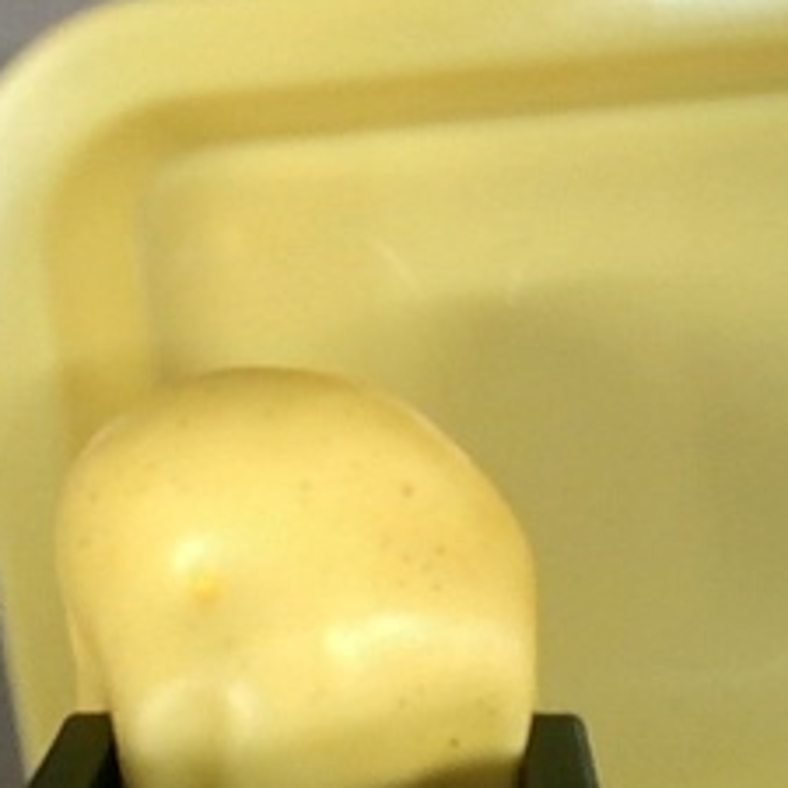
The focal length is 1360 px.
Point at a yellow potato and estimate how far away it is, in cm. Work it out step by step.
Position in the image: (295, 600)
Edges: (120, 758), (538, 687)
Apparent size = sqrt((538 - 120)^2 + (758 - 687)^2) = 424 px
Physical size: about 4.4 cm
Distance from the camera = focal length * physical size / apparent size = 1360 * 4.4 / 424 = 14.1 cm
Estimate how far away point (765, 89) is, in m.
0.21
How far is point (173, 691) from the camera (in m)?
0.14
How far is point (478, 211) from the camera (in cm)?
21.0
